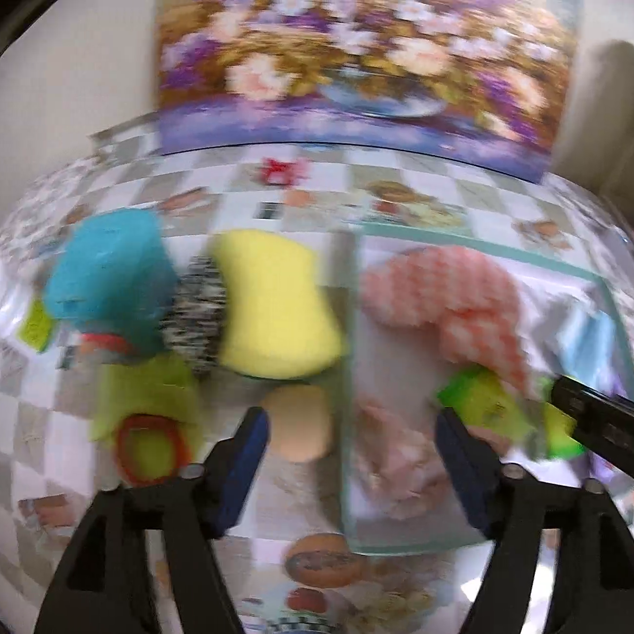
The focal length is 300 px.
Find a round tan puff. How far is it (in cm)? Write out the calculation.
Pixel: (297, 429)
Edges: (291, 384), (307, 462)
Span in pixels = sqrt((307 - 291)**2 + (462 - 384)**2) = 80 px
Real span ~ 4.9 cm
Distance = focal length * real span / span in pixels = 300 * 4.9 / 80 = 18.4 cm
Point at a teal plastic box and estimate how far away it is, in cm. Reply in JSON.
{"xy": [107, 278], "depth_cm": 12.3}
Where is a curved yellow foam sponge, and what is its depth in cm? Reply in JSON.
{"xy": [272, 303], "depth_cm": 16.3}
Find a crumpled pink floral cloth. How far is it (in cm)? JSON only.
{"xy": [394, 458], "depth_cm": 14.1}
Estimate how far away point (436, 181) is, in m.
0.32
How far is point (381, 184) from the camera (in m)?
0.30
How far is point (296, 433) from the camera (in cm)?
16.8
